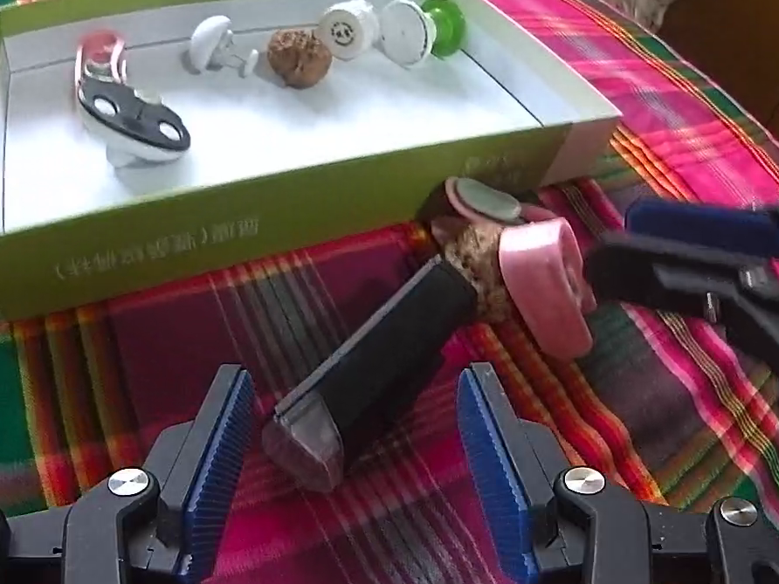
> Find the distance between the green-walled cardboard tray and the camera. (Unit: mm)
139
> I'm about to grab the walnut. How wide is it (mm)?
30
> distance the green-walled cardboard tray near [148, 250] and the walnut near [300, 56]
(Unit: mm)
117
